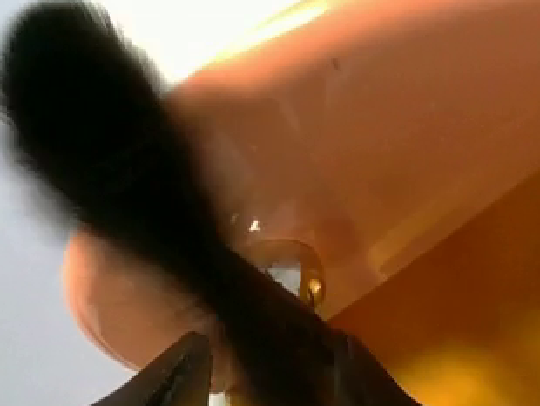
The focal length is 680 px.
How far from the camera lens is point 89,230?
0.479 feet

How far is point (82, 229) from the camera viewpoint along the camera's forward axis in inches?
5.83

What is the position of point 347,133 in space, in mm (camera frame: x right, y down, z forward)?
(14, -12, 126)

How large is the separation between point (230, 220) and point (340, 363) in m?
0.04

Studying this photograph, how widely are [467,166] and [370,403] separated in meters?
0.06

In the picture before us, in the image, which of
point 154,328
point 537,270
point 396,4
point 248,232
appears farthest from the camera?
point 537,270

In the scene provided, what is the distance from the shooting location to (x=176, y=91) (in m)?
0.12

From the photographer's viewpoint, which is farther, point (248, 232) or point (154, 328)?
point (154, 328)

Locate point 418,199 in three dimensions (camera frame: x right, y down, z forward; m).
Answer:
(0.032, -0.001, 0.146)

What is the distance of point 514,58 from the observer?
0.380ft

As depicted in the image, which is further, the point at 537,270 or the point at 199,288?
the point at 537,270

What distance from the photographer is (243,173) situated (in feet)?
0.43

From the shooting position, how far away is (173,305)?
17.1cm

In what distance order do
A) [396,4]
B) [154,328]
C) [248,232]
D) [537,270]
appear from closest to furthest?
[396,4] → [248,232] → [154,328] → [537,270]

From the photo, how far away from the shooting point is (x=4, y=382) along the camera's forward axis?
2.109ft

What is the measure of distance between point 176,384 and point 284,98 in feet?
0.17

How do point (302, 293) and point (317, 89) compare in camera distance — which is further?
point (302, 293)

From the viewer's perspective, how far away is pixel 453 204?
0.487ft

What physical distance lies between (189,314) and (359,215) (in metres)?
0.05

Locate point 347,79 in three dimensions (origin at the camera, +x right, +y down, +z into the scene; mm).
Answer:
(13, -20, 116)

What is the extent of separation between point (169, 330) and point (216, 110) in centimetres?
8.4

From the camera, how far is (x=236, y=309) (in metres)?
0.16
